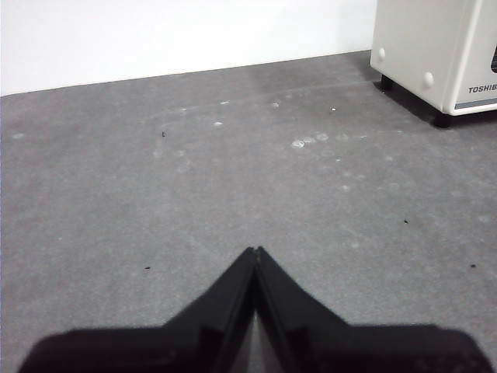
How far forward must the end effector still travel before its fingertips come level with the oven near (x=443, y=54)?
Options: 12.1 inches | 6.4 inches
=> 12.1 inches
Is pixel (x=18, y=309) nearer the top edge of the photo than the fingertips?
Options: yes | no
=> no
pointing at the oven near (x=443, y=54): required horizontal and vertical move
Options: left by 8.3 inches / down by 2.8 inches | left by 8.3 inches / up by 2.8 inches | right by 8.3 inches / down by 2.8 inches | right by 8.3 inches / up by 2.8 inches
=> right by 8.3 inches / up by 2.8 inches
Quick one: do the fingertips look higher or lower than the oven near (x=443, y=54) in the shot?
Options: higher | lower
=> lower
